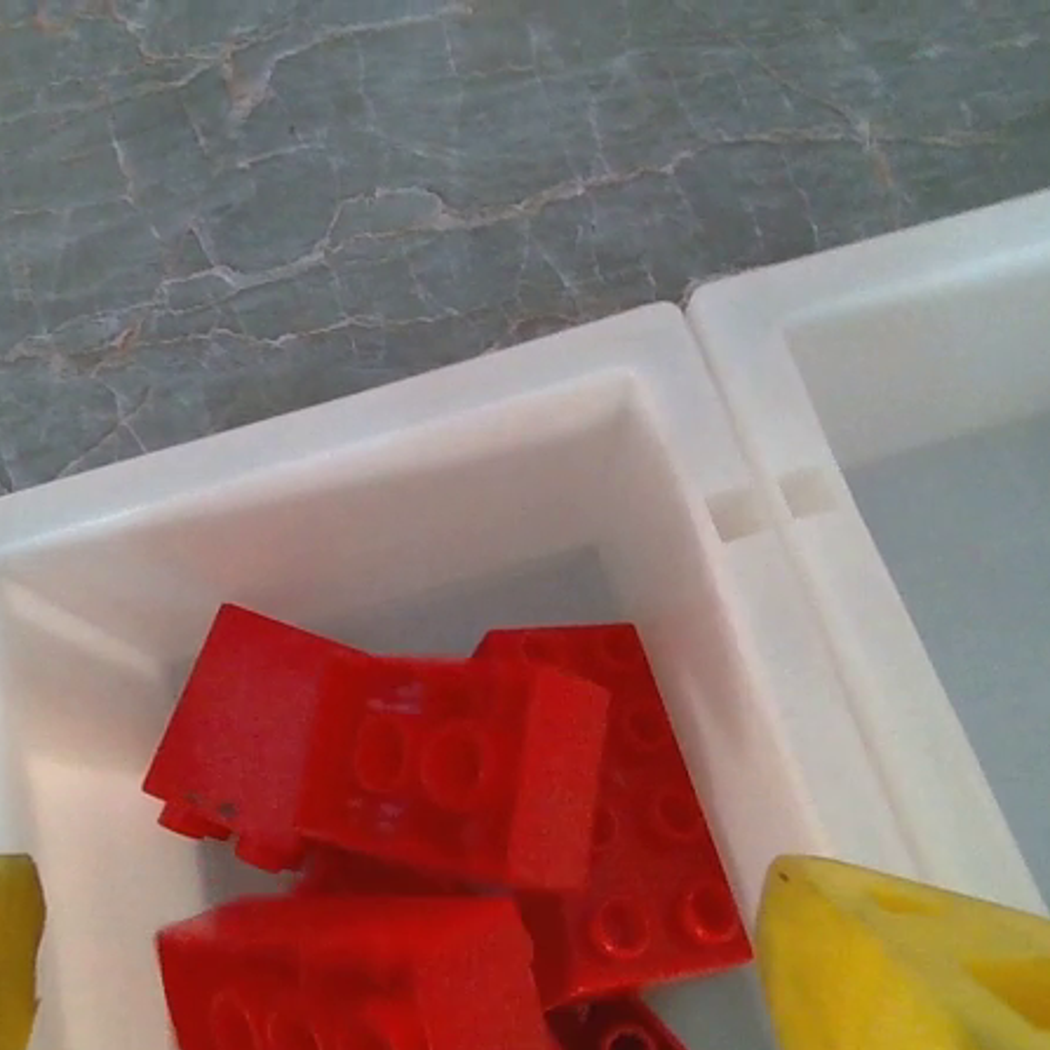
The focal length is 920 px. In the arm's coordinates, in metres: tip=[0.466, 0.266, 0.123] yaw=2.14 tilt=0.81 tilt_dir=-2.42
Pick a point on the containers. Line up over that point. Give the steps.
Containers: at (320, 470)
Going straight down, the gripper lands at: (444, 896)
Gap right in the picture ≈ -0.016 m
Gap up in the picture ≈ 0.059 m
Picture right, in the arm's axes = (cos(yaw), sin(yaw)) = (cos(2.14), sin(2.14)) = (-0.539, 0.842)
Picture up, in the arm's axes = (-sin(yaw), cos(yaw)) = (-0.842, -0.539)
Move = gap right · picture right + gap up · picture up = -0.016 · (-0.539, 0.842) + 0.059 · (-0.842, -0.539) = (-0.041, -0.045) m
New position = tip + move = (0.466, 0.266) + (-0.041, -0.045) = (0.425, 0.221) m
Distance to move = √((-0.041)² + (-0.045)²) = 0.061 m
Already lined up (within 0.02 m)? 0.061 ≥ 0.02, so no
